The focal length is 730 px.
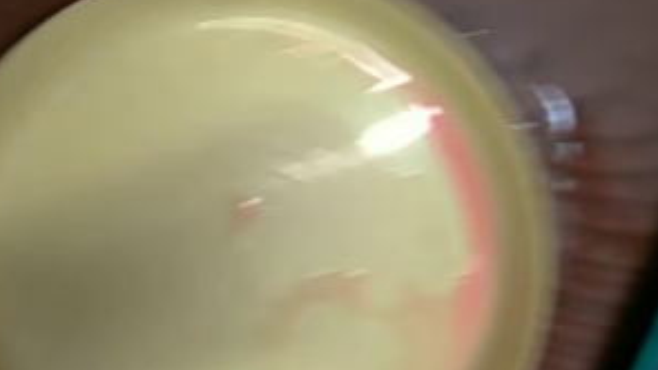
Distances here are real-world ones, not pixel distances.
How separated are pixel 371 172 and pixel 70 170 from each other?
0.092 m

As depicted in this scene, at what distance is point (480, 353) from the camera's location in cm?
24.3

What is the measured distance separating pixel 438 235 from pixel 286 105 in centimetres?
6.5

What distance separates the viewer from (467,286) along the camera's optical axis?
0.795ft

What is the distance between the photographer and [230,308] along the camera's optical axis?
22.7cm

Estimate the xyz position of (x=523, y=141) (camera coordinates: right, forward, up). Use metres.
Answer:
(0.065, 0.247, 0.014)

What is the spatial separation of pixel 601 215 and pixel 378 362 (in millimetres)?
94

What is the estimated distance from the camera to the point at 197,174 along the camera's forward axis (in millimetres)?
221

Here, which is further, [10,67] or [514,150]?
[514,150]

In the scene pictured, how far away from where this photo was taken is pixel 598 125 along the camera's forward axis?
9.95 inches

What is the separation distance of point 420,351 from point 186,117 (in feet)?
0.354

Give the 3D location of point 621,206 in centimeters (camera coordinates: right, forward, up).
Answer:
(10.2, 25.7, -0.8)

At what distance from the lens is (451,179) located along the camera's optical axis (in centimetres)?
23.5

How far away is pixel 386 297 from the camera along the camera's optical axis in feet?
0.778

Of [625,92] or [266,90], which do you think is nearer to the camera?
[266,90]

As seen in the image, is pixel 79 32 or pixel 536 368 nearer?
pixel 79 32

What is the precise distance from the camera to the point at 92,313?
219 mm

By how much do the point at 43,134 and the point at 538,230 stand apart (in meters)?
0.159

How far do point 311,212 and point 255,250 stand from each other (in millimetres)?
21

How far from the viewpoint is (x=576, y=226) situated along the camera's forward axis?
0.834ft

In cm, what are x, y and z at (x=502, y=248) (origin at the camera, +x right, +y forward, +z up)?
(5.8, 24.2, -2.1)
